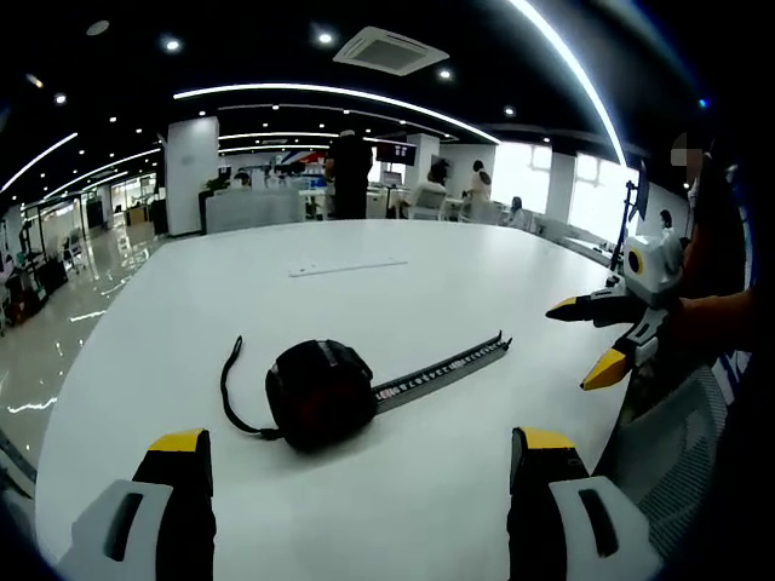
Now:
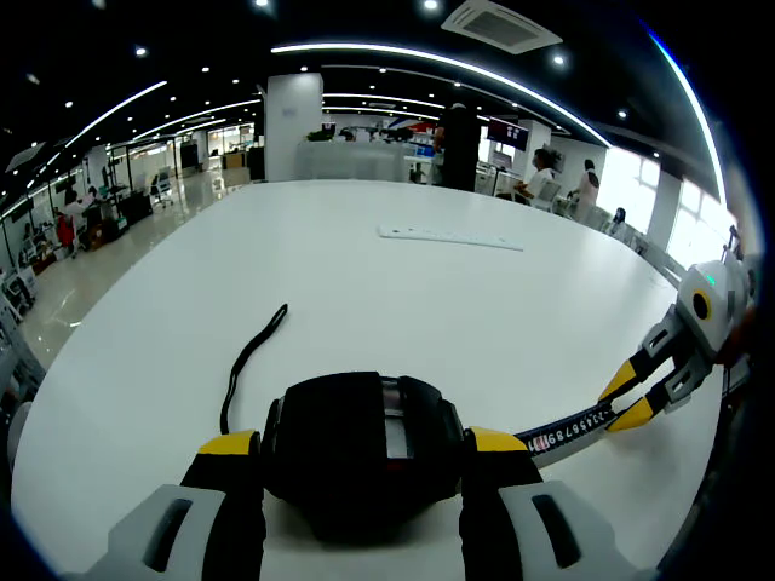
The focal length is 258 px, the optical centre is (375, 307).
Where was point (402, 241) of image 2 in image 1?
[310, 277]
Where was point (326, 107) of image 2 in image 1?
[221, 149]
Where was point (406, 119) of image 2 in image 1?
[298, 152]
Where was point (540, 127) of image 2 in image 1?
[428, 139]
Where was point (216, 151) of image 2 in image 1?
[119, 207]
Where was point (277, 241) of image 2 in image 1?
[214, 292]
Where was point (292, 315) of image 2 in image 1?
[246, 344]
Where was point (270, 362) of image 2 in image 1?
[243, 374]
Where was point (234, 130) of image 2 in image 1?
[135, 182]
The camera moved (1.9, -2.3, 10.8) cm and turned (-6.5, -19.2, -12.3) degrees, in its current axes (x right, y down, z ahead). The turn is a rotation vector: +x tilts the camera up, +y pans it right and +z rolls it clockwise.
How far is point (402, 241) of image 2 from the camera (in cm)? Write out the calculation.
Match in image 1: (310, 277)
Lens distortion: small
With the camera's turn undone = (310, 277) rotated by (6.5, 19.2, 12.3) degrees = (408, 244)
Shift in x = 408 - 402 = 6 px, too small to triangulate
Depth ≈ 40.7 cm
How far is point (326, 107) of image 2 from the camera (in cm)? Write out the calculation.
Match in image 1: (221, 149)
Lens distortion: too large to triangulate
Depth ≈ 476.3 cm
